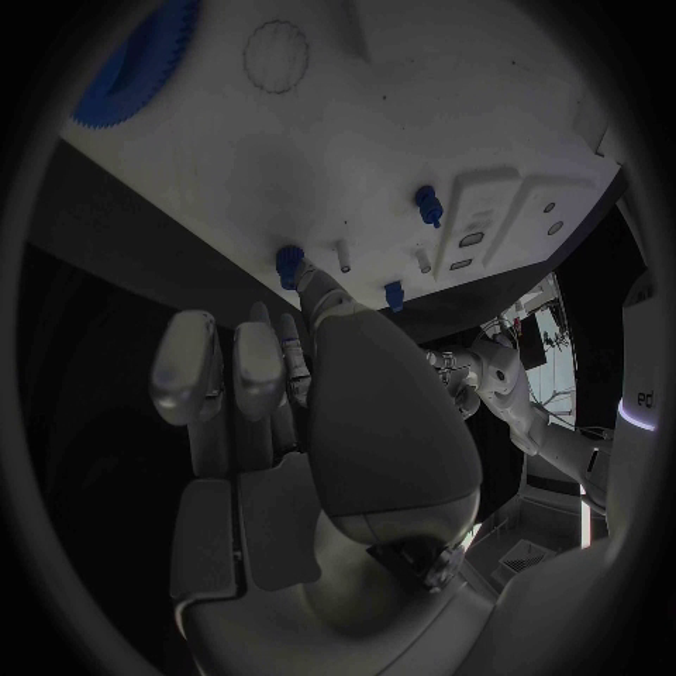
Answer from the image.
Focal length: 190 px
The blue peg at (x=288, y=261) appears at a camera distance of 125 millimeters.
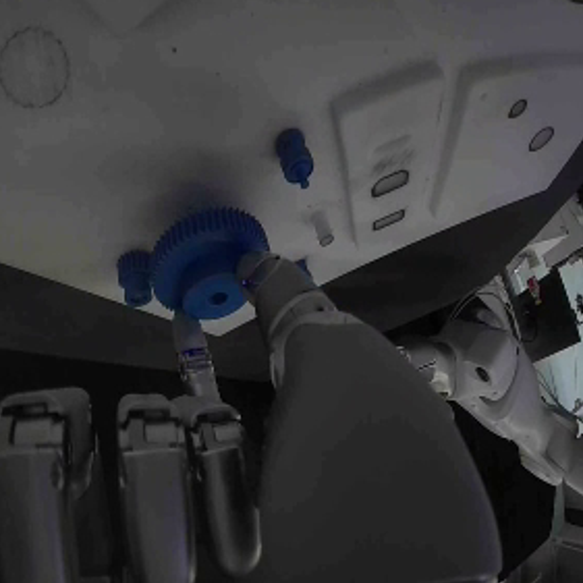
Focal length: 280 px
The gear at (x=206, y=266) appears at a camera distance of 127 millimeters.
